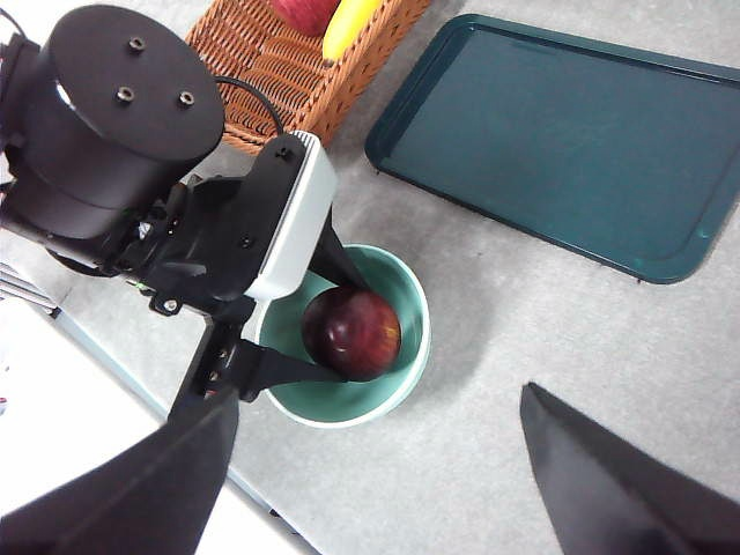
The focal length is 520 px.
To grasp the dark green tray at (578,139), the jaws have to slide right.
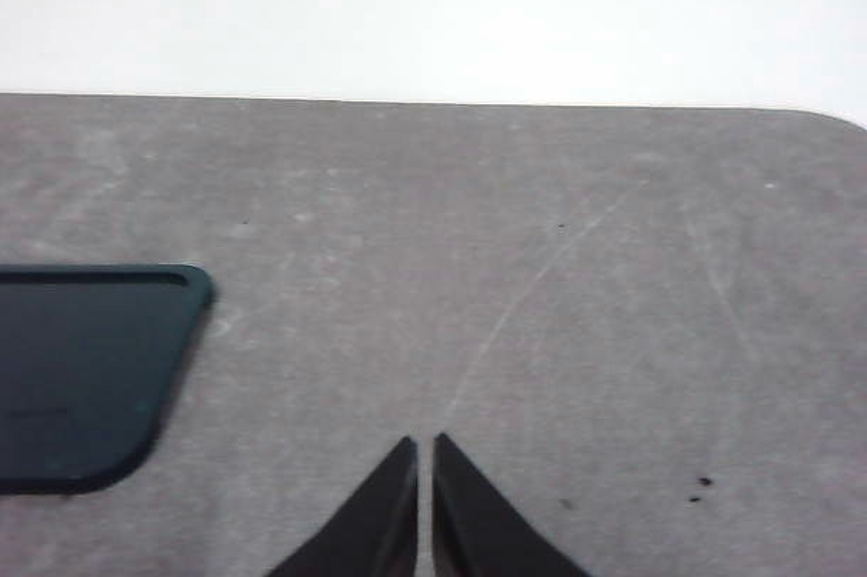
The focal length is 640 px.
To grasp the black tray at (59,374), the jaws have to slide left.
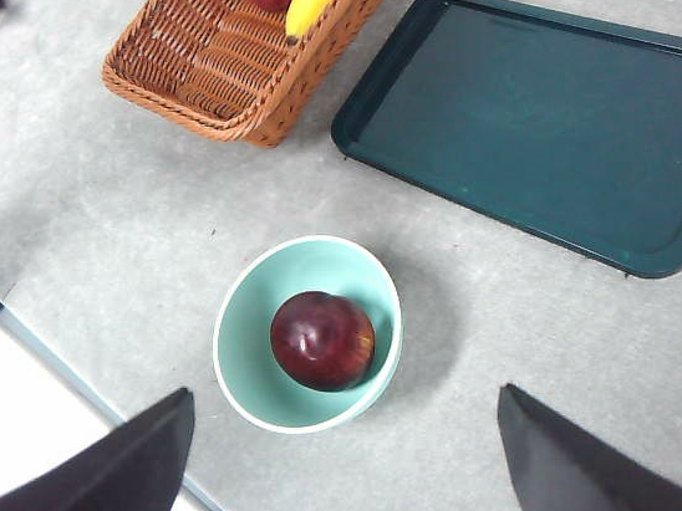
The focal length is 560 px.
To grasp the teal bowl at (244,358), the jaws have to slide left.
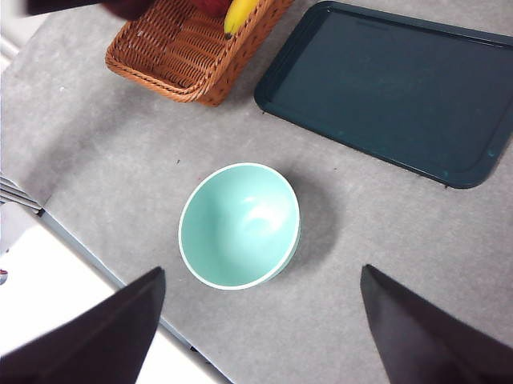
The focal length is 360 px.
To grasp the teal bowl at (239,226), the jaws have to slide left.
